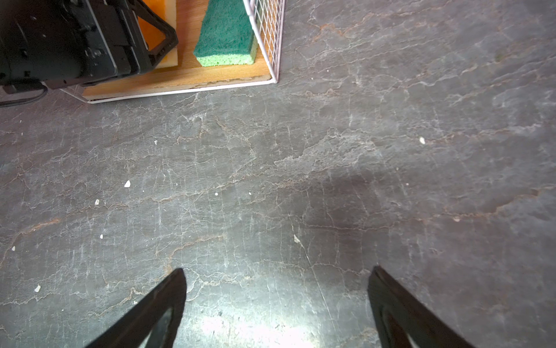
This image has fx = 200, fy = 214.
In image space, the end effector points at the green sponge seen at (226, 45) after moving up.
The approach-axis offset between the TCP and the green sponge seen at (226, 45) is 18 cm.
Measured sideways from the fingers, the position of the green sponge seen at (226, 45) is 5 cm to the left.
